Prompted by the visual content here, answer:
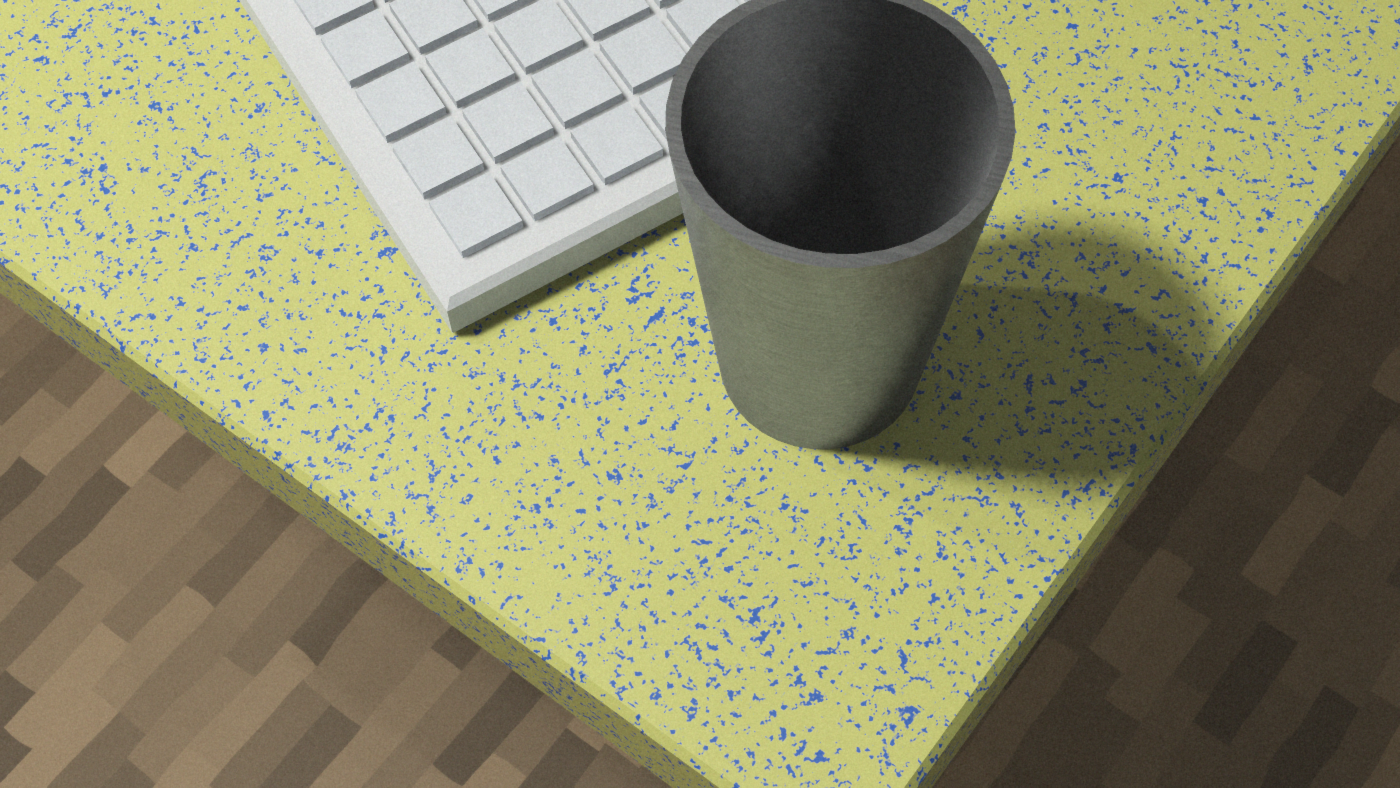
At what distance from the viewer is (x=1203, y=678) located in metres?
1.135

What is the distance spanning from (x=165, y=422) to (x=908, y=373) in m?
0.877

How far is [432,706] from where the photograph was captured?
1.133m

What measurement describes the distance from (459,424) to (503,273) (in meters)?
0.036

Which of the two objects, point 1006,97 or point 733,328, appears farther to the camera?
point 733,328

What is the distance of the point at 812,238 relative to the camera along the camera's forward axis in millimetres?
457

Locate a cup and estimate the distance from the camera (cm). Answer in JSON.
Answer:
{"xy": [834, 176], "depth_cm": 43.9}

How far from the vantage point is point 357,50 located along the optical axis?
0.485m

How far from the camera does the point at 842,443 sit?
44.9 cm

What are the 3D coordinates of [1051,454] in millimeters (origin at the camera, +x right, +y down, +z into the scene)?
(79, 14, 450)

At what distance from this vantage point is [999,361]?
462mm

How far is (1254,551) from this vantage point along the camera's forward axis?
117.1 centimetres

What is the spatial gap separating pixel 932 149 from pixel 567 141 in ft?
0.330

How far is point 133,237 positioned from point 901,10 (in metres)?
0.201

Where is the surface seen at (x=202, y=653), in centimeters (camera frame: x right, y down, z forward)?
(-28.7, 15.0, 115.0)

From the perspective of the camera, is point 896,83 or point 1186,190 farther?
point 1186,190

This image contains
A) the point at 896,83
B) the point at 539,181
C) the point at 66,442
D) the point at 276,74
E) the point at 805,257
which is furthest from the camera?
the point at 66,442

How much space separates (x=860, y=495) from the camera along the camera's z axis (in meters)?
0.446
